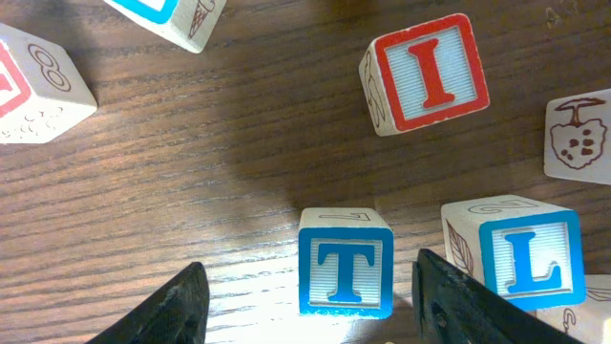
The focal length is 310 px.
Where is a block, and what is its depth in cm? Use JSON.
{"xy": [347, 238], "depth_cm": 9.6}
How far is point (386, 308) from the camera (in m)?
0.097
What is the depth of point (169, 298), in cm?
7.1
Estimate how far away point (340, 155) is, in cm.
12.5
